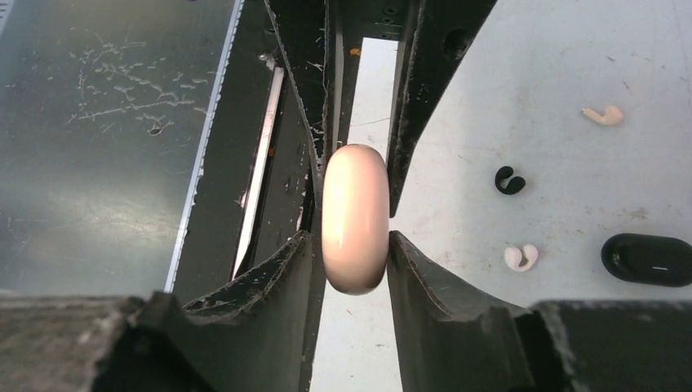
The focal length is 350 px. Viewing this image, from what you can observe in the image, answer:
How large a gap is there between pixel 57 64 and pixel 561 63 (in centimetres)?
59.2

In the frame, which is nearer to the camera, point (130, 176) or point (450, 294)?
point (450, 294)

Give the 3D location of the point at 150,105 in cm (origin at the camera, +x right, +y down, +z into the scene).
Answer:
(-23.0, -10.5, 40.5)

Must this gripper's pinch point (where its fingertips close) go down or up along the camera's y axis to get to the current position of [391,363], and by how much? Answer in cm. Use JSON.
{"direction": "down", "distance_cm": 12.8}

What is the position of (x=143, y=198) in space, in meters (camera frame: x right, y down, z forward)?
(-0.223, 0.003, 0.378)

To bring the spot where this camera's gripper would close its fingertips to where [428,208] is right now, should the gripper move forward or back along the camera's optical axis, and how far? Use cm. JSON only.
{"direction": "forward", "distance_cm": 18.2}

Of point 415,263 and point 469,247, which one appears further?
point 469,247

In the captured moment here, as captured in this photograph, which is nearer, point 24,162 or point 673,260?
point 673,260

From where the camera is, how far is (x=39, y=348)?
0.106 ft

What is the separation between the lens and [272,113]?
37.8 cm

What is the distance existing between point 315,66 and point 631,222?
32.5cm

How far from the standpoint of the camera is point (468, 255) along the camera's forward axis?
1.036 ft

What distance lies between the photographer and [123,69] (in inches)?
16.70

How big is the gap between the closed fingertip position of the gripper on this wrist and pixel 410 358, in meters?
0.065

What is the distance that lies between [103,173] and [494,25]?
457 millimetres

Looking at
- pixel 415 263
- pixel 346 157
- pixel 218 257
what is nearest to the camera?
pixel 415 263

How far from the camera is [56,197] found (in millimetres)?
396

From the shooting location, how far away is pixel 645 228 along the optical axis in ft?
0.977

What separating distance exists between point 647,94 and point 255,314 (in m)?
0.409

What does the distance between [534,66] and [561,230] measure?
0.164 meters

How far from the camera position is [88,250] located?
0.374 metres

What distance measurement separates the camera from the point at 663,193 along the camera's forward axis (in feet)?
0.990

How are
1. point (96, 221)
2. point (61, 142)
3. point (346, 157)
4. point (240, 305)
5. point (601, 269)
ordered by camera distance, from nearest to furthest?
point (240, 305)
point (346, 157)
point (601, 269)
point (96, 221)
point (61, 142)

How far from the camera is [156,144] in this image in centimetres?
39.1

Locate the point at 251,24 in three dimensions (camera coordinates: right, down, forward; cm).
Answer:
(-11.4, -20.0, 40.8)

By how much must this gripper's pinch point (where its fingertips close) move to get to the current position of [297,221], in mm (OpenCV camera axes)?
(-50, 7, 197)

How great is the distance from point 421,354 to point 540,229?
11.09 inches
